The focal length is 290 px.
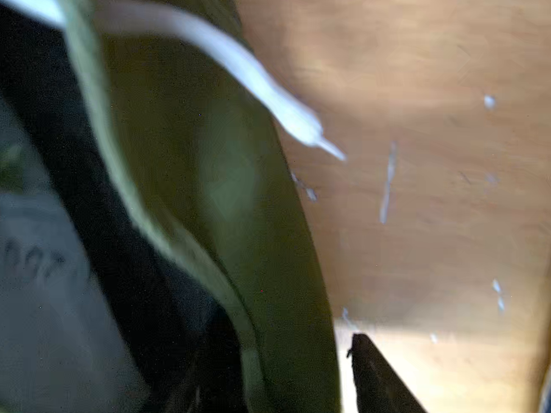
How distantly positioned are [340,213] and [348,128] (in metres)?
0.034

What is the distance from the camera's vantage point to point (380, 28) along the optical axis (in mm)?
114

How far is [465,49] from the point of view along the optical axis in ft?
0.370

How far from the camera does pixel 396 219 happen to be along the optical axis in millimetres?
122

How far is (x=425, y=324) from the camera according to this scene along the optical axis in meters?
0.125

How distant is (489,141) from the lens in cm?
11.6

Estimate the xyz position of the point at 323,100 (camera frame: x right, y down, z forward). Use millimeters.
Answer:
(20, -42, 118)

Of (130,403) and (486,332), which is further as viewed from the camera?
(486,332)

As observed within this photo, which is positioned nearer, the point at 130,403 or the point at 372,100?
the point at 130,403

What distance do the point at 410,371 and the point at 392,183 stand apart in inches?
3.01

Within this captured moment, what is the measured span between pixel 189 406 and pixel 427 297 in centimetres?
9.9

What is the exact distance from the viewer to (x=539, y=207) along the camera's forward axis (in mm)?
117

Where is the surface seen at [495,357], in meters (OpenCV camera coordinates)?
(0.092, 0.059, 0.125)

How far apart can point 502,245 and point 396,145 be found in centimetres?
5.8

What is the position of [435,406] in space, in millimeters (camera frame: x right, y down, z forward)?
(69, 80, 129)

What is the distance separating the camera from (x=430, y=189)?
0.392ft

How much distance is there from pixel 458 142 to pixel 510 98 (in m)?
0.025

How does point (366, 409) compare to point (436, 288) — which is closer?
point (366, 409)

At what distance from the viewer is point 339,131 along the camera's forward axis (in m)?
0.119

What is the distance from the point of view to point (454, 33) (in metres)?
0.112

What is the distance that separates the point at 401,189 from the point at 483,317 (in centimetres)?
6.0
